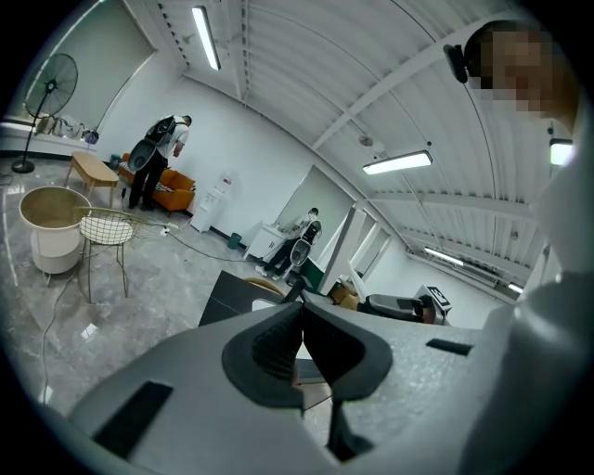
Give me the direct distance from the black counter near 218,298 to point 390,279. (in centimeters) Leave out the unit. 531
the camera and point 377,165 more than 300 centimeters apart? nope
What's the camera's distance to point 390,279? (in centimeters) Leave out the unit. 425
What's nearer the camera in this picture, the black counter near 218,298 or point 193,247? black counter near 218,298
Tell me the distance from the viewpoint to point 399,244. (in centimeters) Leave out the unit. 406
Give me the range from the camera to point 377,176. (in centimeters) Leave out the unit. 251
